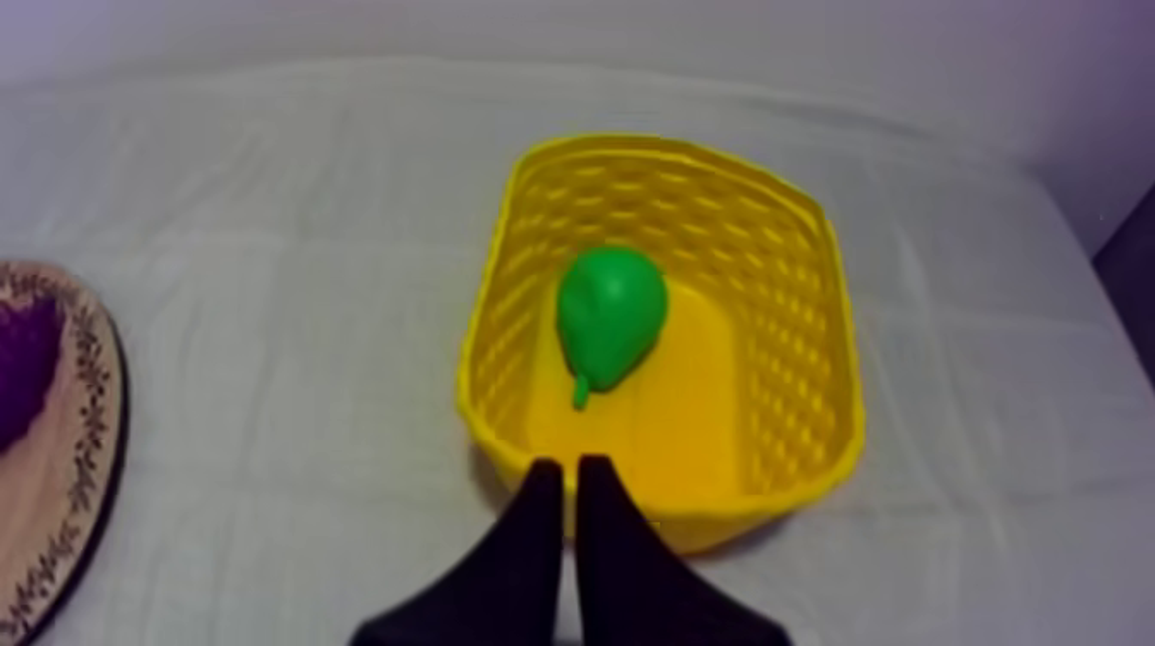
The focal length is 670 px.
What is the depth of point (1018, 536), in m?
0.368
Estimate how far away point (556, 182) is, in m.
0.367
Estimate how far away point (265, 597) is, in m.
0.278
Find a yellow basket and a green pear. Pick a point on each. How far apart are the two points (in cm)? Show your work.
Yellow basket: at (794, 351), depth ≈ 35.8 cm
Green pear: at (611, 310), depth ≈ 35.3 cm
Gap in the image plane ≈ 10.4 cm
Depth gap = 35.8 − 35.3 = 0.5 cm
Straight-line distance = √(gap in the image plane² + depth gap²) = √(10.4² + 0.5²) = 10.4 cm
